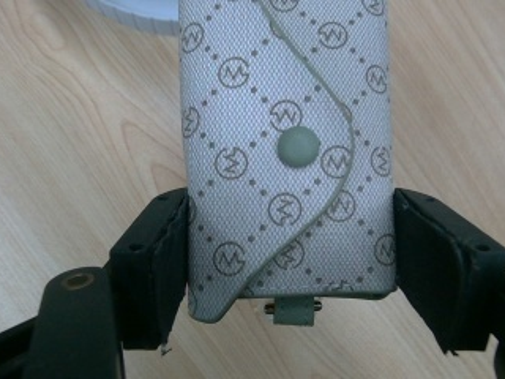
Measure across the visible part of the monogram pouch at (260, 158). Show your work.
Actual span ≈ 5.2 cm
Edge pixels: (186, 161), (391, 155)
Span in pixels = √((391 - 186)² + (161 - 155)²) = 205 px
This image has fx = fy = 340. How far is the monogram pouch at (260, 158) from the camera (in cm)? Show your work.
Depth = focal length × actual span / span in pixels = 340 × 5.2 / 205 = 8.6 cm
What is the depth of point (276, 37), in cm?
8.0
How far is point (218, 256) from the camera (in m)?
0.082
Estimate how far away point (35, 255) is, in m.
0.179
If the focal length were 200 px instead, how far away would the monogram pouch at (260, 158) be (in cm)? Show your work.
Depth = focal length × actual span / span in pixels = 200 × 5.2 / 205 = 5.1 cm
